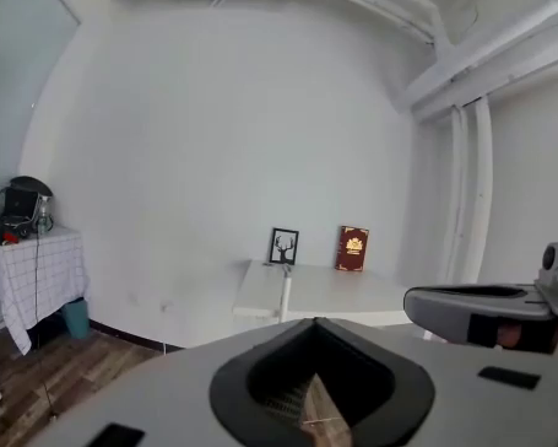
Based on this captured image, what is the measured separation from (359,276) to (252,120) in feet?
3.644

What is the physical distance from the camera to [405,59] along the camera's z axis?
3.491 feet

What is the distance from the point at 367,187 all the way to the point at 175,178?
46.24 inches

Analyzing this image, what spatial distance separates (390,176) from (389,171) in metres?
0.035

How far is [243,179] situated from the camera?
1.051m

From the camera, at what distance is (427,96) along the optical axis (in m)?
0.916

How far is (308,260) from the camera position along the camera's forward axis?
3.587 ft

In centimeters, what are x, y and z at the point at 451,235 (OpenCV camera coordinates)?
(102.3, 7.3, 82.1)

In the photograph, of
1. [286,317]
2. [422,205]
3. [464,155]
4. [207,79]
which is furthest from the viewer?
[422,205]

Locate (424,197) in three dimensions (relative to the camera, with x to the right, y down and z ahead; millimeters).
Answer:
(1092, -204, 1129)

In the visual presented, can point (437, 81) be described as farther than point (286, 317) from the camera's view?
Yes

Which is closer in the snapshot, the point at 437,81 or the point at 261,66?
the point at 437,81

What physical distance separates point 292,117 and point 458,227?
3.964 ft

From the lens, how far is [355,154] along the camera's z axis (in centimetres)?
107.9

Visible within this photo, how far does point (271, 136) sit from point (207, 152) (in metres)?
0.383

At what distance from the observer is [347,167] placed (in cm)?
108.1

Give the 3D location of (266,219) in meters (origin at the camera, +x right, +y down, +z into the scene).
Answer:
(-0.071, -0.025, 1.068)

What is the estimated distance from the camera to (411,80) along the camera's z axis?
1.077 meters

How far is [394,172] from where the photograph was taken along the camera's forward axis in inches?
43.42

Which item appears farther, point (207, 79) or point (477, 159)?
point (207, 79)

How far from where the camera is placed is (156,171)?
40.12 inches

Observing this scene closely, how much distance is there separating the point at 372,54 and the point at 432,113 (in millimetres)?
687

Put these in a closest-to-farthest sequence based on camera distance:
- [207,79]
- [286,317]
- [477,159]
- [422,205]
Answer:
[286,317], [477,159], [207,79], [422,205]
